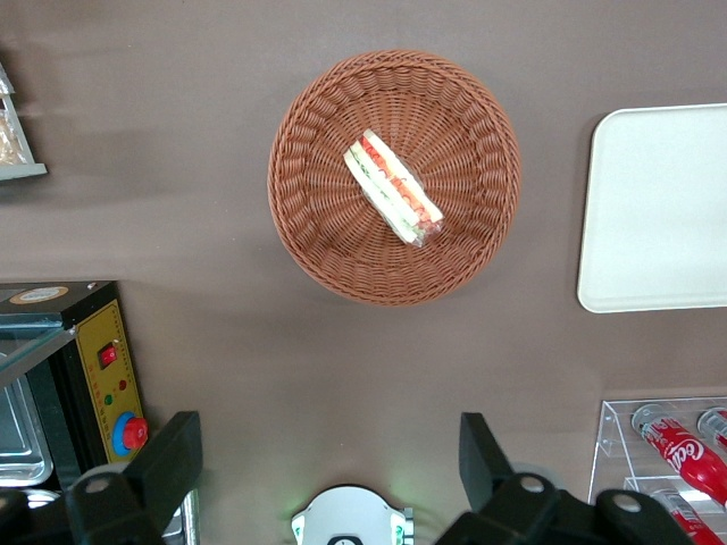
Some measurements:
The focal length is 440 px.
### What is the direct line distance between point (637, 27) and point (666, 106)?
(A) 0.054 meters (B) 0.099 meters
(B) 0.099 meters

### From where the camera sits, does point (268, 457) lie nearer than point (81, 140)?
(A) Yes (B) No
(B) No

### How far is point (81, 140) to point (205, 342)?
(A) 0.207 meters (B) 0.306 meters (C) 0.140 meters (D) 0.454 meters
(B) 0.306 meters

